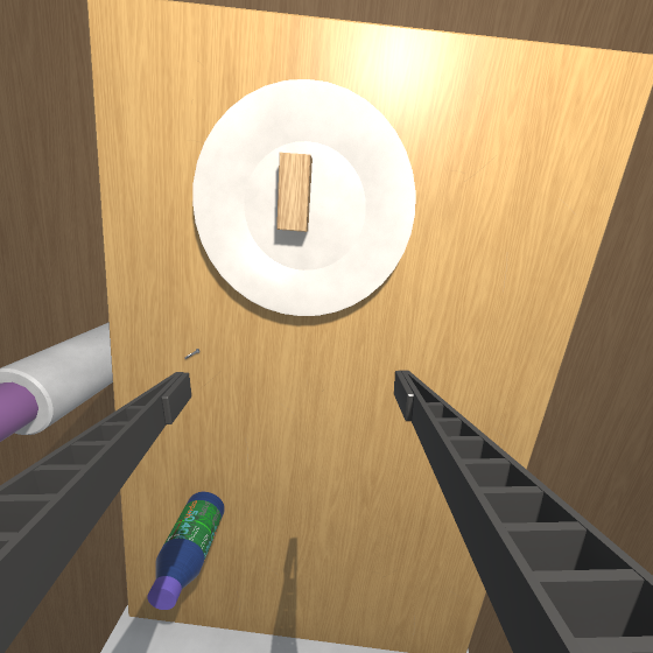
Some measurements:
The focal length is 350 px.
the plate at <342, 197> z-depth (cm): 35.5
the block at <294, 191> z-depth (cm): 33.3
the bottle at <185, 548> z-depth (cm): 39.1
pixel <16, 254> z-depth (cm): 107.3
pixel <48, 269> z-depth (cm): 108.2
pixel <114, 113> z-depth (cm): 34.6
